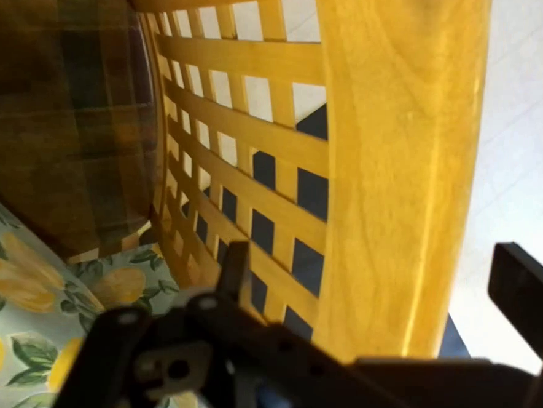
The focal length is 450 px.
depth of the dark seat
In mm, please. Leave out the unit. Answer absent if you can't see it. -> 609
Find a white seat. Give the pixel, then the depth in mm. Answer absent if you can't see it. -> absent
